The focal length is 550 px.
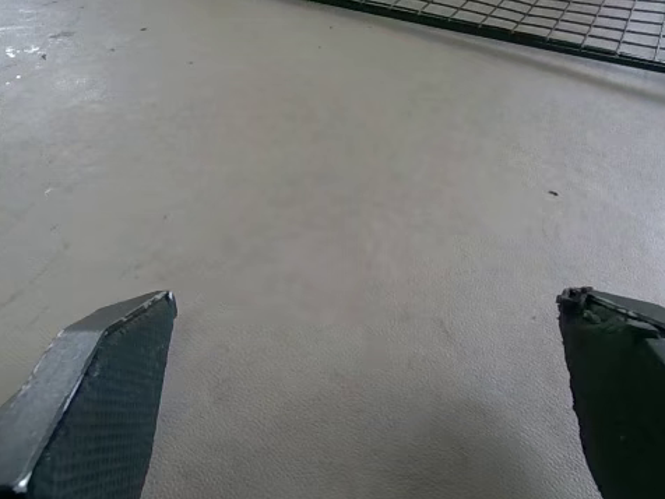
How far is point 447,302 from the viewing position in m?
0.119

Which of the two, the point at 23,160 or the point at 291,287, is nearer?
the point at 291,287

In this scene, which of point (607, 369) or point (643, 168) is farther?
point (643, 168)

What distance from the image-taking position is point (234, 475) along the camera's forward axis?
9.0cm

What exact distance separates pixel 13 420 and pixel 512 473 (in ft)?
0.245

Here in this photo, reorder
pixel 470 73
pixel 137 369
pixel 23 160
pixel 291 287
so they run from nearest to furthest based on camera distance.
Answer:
1. pixel 137 369
2. pixel 291 287
3. pixel 23 160
4. pixel 470 73

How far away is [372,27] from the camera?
22.1 cm

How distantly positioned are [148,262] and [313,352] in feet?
0.147

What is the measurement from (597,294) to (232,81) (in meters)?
0.138

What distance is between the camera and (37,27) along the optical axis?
0.214 m

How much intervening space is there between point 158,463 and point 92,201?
7.6cm

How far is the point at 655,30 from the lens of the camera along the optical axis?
8.57 inches

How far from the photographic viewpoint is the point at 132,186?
144 mm

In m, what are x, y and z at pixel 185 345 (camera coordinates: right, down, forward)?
(-0.029, 0.019, 0.108)

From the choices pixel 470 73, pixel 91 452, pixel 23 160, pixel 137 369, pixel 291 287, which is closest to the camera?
pixel 91 452

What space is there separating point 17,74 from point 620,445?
0.206m

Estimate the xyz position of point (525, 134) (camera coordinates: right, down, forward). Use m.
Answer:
(0.059, -0.035, 0.168)

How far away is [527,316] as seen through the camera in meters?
0.117

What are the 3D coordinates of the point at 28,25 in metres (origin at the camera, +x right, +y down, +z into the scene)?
(-0.122, -0.090, 0.214)

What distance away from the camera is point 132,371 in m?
0.083

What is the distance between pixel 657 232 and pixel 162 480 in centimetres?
12.6

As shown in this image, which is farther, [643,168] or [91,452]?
[643,168]

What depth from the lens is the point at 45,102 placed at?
174 mm
